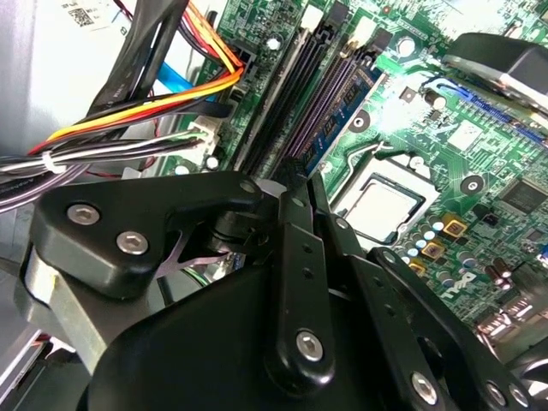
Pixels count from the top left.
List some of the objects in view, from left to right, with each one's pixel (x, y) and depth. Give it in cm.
- blue cable: [167, 75], 12.9 cm
- blue RAM stick: [365, 80], 15.1 cm
- green computer motherboard: [492, 178], 18.3 cm

